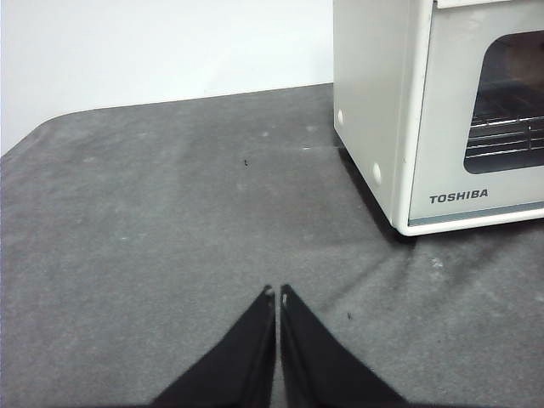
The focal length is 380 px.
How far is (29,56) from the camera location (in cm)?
62.0

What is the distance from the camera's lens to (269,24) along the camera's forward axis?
2.034 ft

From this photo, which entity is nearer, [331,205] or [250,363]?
[250,363]

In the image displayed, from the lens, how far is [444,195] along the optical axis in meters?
0.269

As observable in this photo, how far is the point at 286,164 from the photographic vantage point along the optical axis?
0.445m

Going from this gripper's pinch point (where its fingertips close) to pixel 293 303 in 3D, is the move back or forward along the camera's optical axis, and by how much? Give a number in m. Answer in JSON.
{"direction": "back", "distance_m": 0.029}

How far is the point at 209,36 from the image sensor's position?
624 millimetres

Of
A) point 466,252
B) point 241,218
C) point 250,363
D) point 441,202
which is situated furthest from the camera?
point 241,218

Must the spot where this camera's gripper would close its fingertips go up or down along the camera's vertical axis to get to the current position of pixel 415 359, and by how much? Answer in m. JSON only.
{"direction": "down", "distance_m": 0.064}

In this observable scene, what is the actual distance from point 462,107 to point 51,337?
0.307m

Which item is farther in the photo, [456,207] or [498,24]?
[456,207]

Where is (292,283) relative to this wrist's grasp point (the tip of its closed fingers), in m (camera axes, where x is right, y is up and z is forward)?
(0.011, -0.032, 0.153)

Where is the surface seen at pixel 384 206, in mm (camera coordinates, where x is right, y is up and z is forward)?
(82, -2, 298)

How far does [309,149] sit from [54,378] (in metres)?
0.340

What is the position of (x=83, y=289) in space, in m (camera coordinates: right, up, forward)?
(-0.151, -0.066, 0.301)

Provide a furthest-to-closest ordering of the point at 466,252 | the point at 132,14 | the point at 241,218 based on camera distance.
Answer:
the point at 132,14 → the point at 241,218 → the point at 466,252

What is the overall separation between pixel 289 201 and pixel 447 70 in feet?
0.638

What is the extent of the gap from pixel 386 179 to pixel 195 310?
6.59 inches

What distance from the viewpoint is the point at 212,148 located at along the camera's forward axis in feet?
1.637

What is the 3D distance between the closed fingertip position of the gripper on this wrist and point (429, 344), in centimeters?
14.8

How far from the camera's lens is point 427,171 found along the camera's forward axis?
0.257 metres

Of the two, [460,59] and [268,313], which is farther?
[460,59]

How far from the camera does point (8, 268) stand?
0.331m

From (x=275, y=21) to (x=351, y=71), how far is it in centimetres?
33.0

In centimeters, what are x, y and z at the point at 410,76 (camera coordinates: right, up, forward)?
(7.6, 7.4, 22.4)

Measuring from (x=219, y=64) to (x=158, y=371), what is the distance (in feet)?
1.749

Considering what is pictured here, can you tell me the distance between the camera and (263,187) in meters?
0.407
